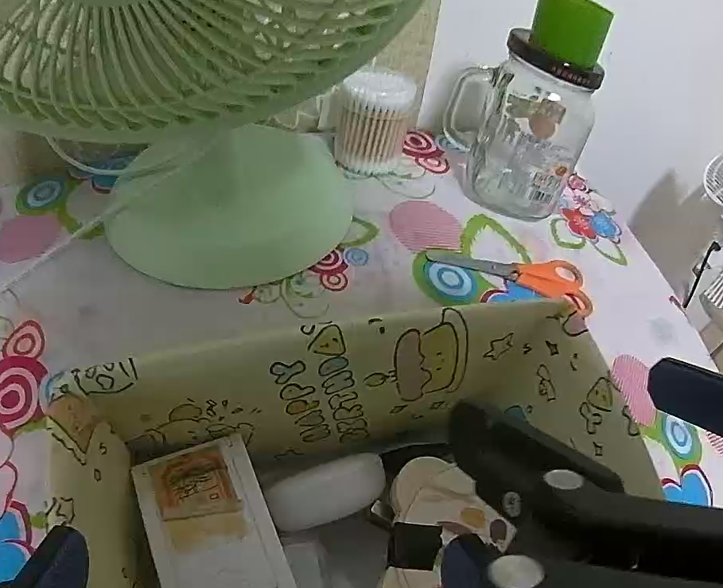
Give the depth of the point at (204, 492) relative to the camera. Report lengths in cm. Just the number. 15.1
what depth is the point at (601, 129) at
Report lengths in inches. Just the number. 21.6
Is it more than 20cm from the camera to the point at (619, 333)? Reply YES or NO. YES
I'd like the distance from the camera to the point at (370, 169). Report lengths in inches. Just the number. 15.2
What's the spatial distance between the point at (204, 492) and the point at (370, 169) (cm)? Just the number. 29.6
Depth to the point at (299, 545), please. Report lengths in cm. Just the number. 16.3
